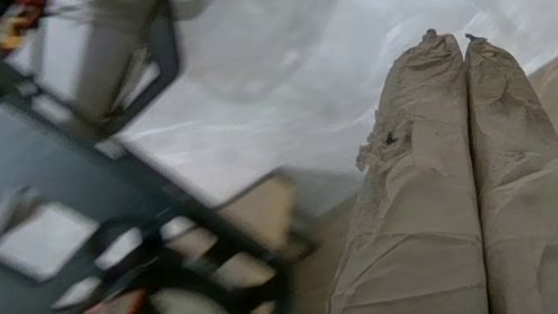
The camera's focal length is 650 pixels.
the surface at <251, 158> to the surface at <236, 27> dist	0.222m.
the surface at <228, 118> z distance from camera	0.966m.
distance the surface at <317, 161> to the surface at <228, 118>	0.158m.
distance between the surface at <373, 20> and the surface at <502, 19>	0.168m.
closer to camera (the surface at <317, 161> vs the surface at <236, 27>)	The surface at <236, 27>.
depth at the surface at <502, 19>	0.792m.
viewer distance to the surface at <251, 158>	1.015m.
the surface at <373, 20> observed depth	0.836m.
